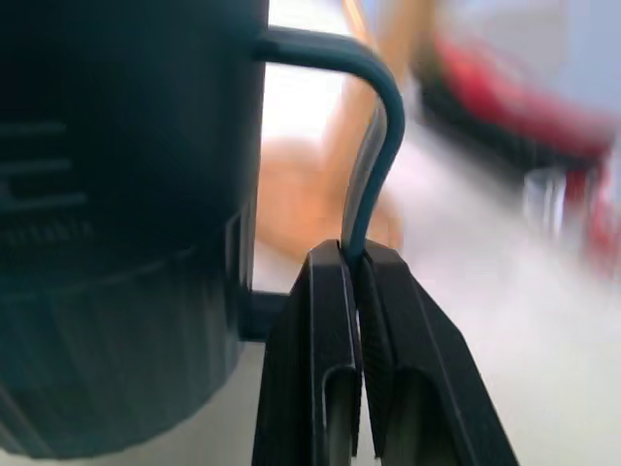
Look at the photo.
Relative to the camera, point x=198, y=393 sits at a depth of 94 millimetres.
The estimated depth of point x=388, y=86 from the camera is 65 millimetres.
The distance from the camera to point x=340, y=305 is 66 millimetres.
